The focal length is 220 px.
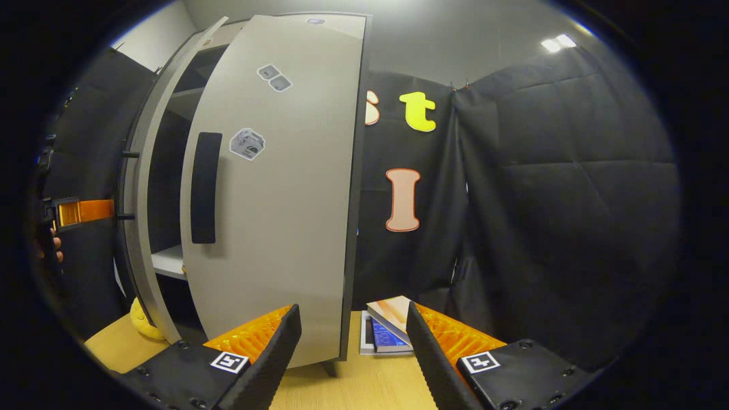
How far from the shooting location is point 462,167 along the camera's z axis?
40.23 inches

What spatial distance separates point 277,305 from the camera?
0.804 ft

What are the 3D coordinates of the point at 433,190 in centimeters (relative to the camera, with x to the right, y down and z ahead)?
(34.6, -8.3, 104.5)

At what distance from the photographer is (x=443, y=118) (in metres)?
1.067

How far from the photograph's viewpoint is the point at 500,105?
737 millimetres

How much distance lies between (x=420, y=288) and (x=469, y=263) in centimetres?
28.9

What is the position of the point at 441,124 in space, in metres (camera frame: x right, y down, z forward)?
(0.424, -0.504, 1.063)

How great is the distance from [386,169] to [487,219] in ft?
1.711

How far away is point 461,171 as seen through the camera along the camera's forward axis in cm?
102.2

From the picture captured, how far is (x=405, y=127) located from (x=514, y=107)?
55.7cm

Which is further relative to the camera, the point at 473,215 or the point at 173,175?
the point at 473,215

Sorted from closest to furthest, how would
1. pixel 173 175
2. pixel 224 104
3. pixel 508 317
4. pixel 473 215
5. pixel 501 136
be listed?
pixel 224 104, pixel 173 175, pixel 508 317, pixel 501 136, pixel 473 215

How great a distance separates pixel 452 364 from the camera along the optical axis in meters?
0.065

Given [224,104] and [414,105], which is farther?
[414,105]

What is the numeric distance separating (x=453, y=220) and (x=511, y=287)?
18.78 inches

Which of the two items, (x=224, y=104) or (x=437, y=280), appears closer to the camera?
(x=224, y=104)

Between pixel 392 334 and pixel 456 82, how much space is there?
1555mm

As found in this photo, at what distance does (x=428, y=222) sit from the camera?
1036 mm

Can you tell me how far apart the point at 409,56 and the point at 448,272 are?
1448 mm

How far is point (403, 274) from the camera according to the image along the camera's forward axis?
1009 millimetres

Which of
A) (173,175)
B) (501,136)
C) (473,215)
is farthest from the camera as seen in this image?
(473,215)

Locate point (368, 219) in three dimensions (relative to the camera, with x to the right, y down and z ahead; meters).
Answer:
(0.019, 0.076, 0.975)

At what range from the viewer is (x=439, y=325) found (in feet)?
0.339
